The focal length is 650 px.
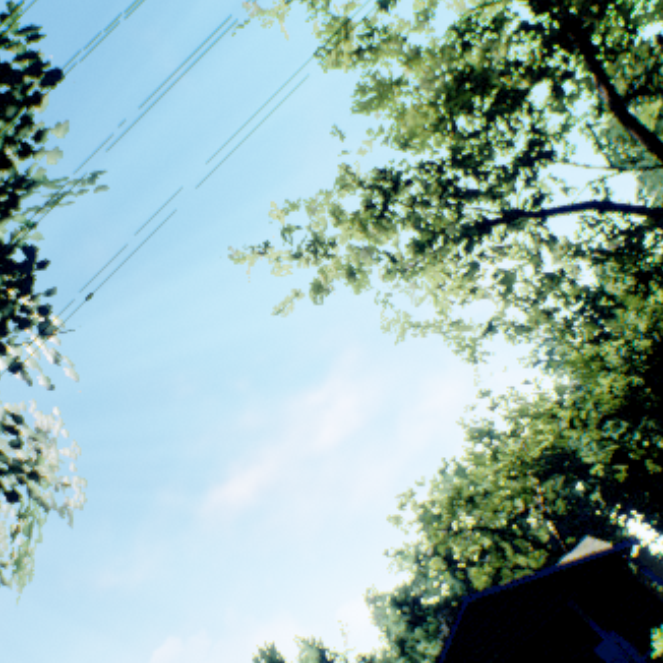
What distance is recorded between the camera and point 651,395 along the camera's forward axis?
54.0m

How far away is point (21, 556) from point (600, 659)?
22.8 m

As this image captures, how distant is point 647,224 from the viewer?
24630mm

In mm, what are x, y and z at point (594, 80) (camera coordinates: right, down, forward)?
(7977, -7915, 23193)

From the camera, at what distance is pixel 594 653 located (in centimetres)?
2738

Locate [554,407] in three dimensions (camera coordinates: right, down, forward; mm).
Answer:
(16755, 6257, 55659)

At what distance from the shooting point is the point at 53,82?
8287 millimetres

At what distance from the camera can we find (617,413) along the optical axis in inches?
2134

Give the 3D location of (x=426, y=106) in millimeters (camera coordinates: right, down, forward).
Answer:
(2637, -6948, 21636)

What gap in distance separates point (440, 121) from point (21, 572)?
60.9 feet

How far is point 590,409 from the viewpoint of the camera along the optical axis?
59794 millimetres

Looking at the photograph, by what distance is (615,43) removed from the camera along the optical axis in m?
26.6

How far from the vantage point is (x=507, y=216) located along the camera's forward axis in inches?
1005

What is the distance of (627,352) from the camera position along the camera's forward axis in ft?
182
